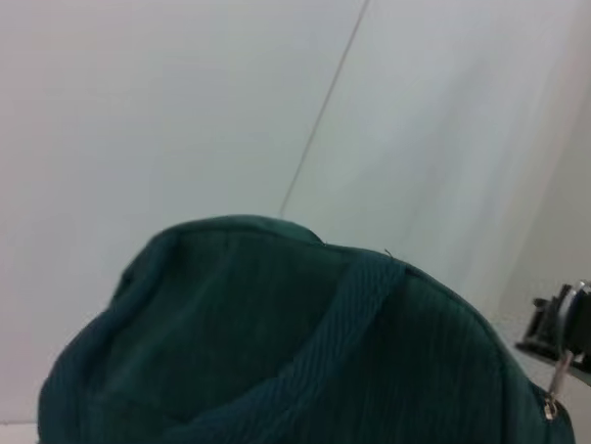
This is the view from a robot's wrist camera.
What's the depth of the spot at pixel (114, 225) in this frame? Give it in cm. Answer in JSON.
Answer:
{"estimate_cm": 48.1}
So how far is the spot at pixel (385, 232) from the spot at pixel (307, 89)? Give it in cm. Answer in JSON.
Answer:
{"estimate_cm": 32.6}
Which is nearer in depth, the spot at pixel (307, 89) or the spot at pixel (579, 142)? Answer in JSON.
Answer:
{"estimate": "spot at pixel (307, 89)"}
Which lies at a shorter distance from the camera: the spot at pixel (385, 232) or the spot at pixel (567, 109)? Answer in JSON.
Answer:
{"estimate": "spot at pixel (385, 232)"}
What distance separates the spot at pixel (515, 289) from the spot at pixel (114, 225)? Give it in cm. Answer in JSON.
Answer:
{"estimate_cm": 135.8}
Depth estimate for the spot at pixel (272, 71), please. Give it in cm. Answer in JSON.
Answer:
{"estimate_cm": 58.2}
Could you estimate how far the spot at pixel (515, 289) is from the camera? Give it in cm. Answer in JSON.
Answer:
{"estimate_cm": 162.6}
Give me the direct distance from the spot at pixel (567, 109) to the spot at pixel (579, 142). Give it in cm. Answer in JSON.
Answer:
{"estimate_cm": 14.4}
